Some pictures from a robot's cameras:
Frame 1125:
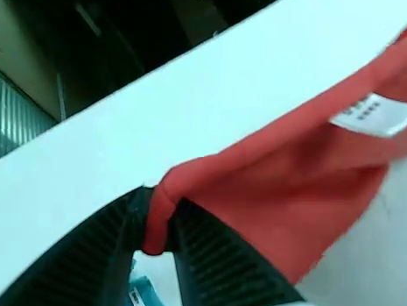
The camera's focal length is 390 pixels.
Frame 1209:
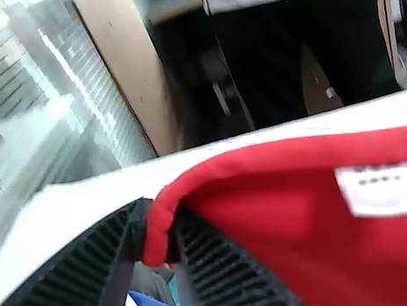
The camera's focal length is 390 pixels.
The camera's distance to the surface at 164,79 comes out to 1.829 metres.
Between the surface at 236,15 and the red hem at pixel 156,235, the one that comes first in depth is the red hem at pixel 156,235.
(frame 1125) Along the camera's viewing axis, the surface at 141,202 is 0.126 metres out.
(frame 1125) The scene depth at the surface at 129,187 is 0.493 metres.
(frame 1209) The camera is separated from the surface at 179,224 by 0.116 metres.
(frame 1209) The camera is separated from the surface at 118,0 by 1.582 metres.
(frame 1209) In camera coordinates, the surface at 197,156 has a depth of 0.637 metres.
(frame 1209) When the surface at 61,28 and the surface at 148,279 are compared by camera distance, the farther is the surface at 61,28.
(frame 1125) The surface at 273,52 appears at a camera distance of 0.528 metres.
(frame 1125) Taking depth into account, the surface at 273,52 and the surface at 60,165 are 0.335 metres apart.
